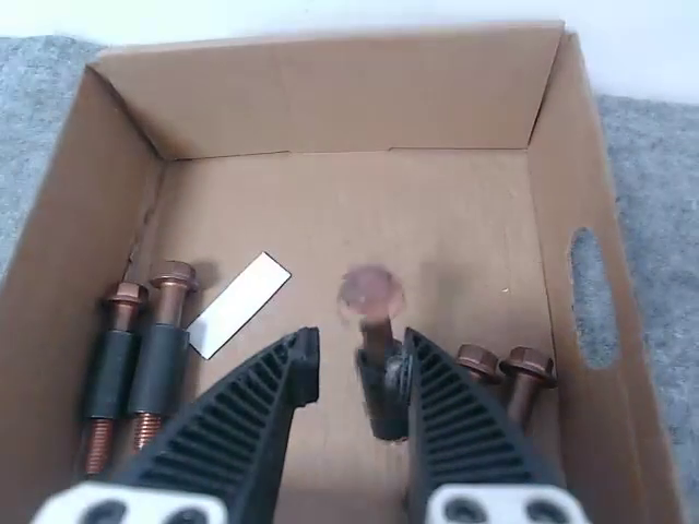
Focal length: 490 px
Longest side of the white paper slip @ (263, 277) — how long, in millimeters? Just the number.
50
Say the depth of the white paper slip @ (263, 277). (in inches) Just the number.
8.7
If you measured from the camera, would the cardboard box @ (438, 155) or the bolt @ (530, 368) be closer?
bolt
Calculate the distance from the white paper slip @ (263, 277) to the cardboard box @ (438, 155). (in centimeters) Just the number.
10.3
